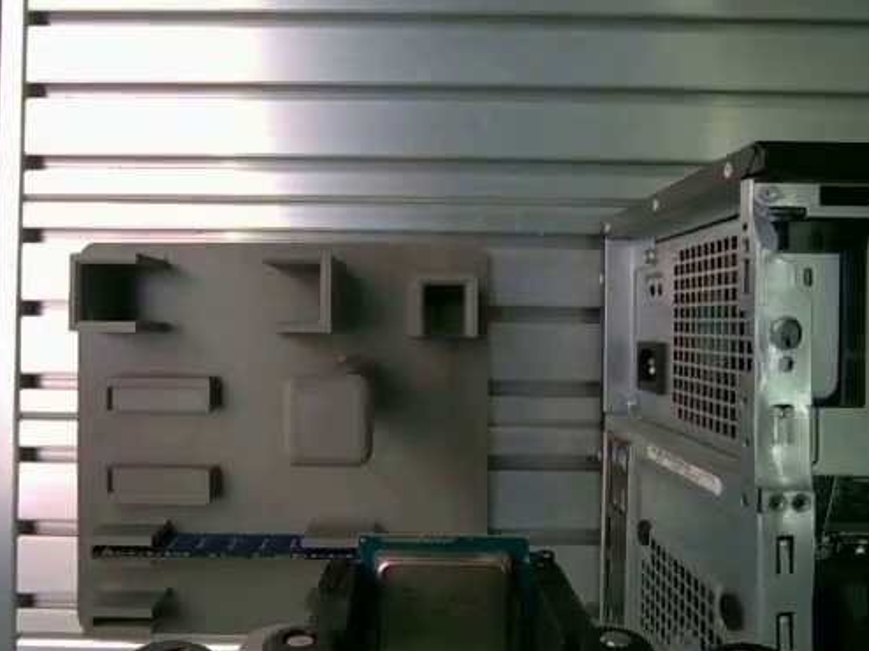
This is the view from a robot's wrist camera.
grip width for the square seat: 2.8 cm
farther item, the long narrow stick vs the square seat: the long narrow stick
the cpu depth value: 14.8 cm
